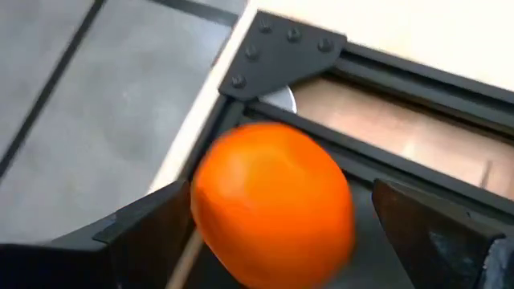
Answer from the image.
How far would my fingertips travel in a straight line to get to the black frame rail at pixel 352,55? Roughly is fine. 10 cm.
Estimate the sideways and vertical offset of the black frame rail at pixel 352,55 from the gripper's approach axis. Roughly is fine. Right: 5 cm / up: 5 cm.
